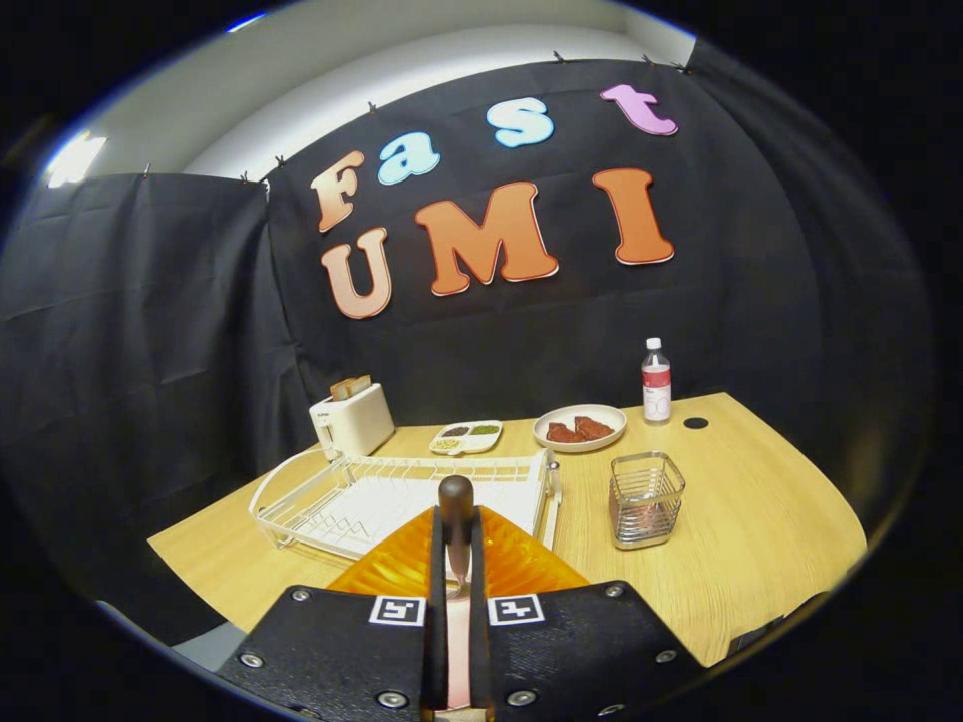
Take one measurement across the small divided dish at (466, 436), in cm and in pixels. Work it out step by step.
Real span ≈ 16.4 cm
Edge pixels: (431, 442), (501, 434)
Apparent span = sqrt((501 - 431)^2 + (442 - 434)^2) = 70 px
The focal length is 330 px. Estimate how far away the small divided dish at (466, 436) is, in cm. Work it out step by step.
Distance from the camera = focal length * real span / apparent span = 330 * 16.4 / 70 = 77.3 cm
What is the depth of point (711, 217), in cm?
53.3
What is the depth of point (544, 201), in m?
0.69
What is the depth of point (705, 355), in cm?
65.0
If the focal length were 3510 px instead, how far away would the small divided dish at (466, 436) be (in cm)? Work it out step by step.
Distance from the camera = focal length * real span / apparent span = 3510 * 16.4 / 70 = 822.3 cm
